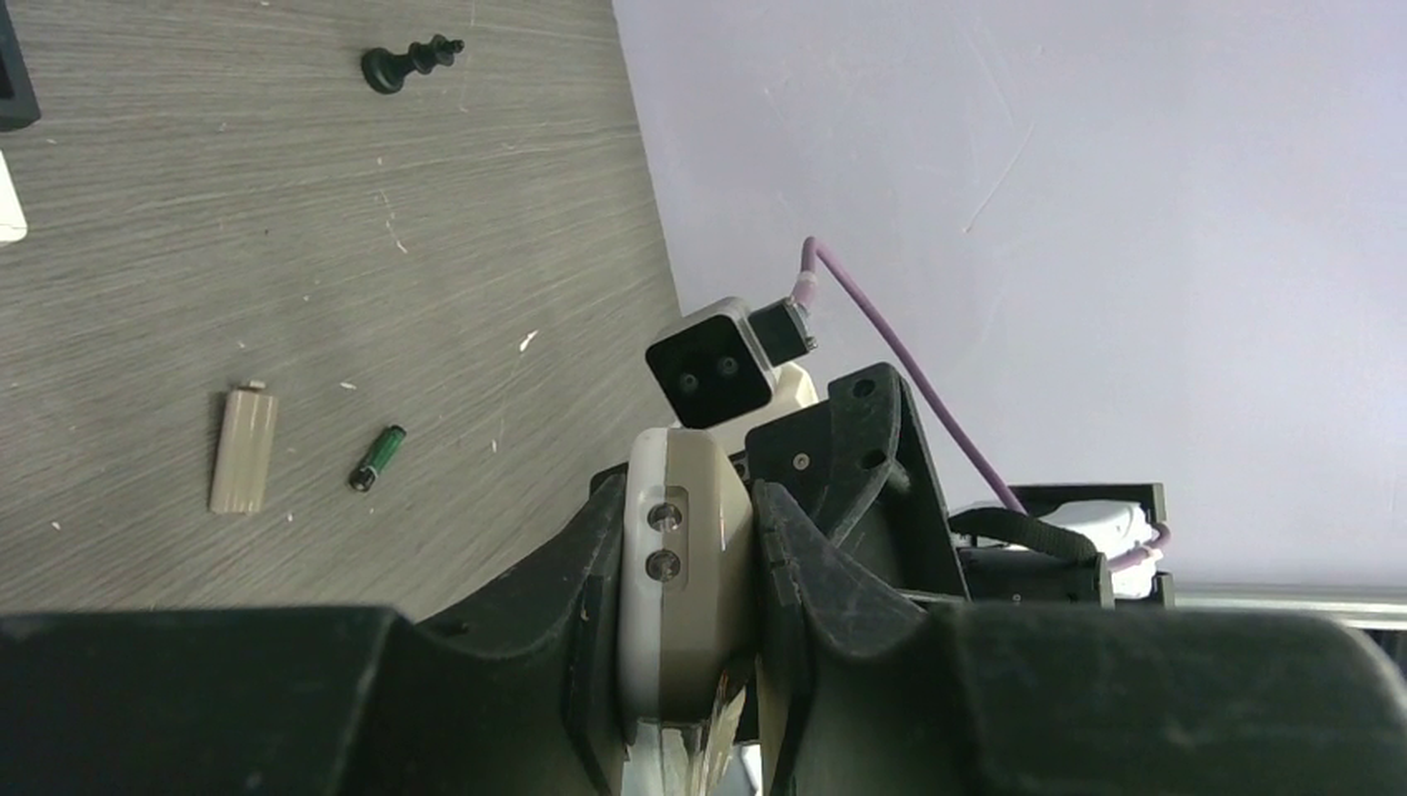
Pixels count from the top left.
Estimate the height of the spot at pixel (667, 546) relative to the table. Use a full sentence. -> Relative to the table, the height of the spot at pixel (667, 546) is 0.281 m.
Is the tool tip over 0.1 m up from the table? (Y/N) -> Y
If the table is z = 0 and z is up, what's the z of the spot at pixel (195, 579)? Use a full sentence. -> The spot at pixel (195, 579) is 0.000 m above the table.
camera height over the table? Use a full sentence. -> The lens's height over the table is 0.331 m.
